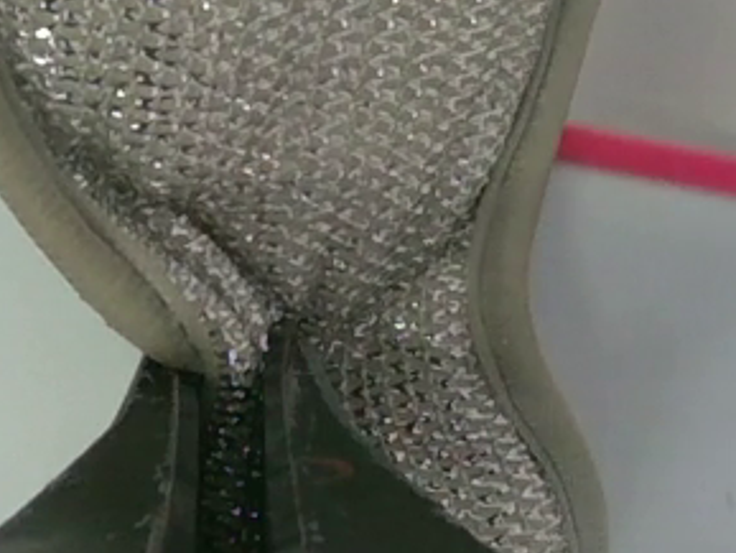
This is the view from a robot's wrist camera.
Question: Measured from the camera, is the spot at (215,347) farther than the spot at (727,3)?
A. Yes
B. No
Answer: B.

Question: Measured from the camera, is the spot at (118,291) farther than the spot at (622,52)?
A. Yes
B. No
Answer: B.

Question: In this picture, how far from the camera is the spot at (345,245)?
A. 0.199 m
B. 0.280 m
C. 0.142 m
Answer: C.

Question: does the spot at (118,299) sit further than 0.3 m away from the lens
A. No
B. Yes
Answer: A.

